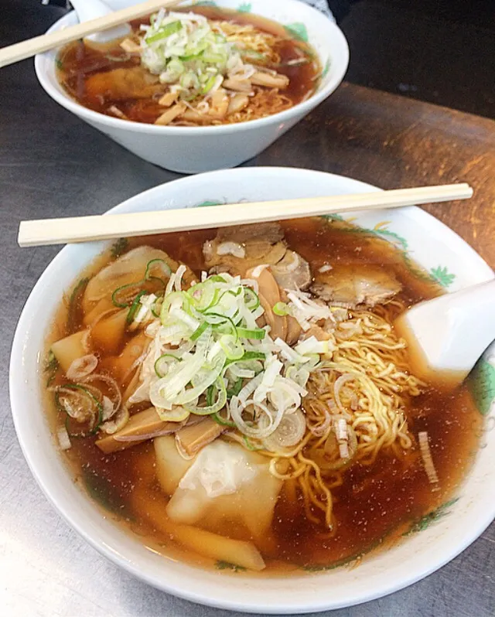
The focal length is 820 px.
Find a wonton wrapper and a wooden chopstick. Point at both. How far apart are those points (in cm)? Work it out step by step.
Wonton wrapper: pixel (221, 506), depth: about 32.1 cm
Wooden chopstick: pixel (225, 214), depth: about 37.4 cm
Difference in the image plane: about 12.0 cm
Depth difference = 37.4 - 32.1 = 5.3 cm
Straight-line distance = sqrt(difference in the image plane^2 + depth difference^2) = sqrt(12.0^2 + 5.3^2) = 13.1 cm
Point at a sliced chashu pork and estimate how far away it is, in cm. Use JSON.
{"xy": [257, 253], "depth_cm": 39.7}
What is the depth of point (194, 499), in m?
0.322
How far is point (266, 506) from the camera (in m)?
0.325
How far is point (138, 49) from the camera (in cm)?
52.2
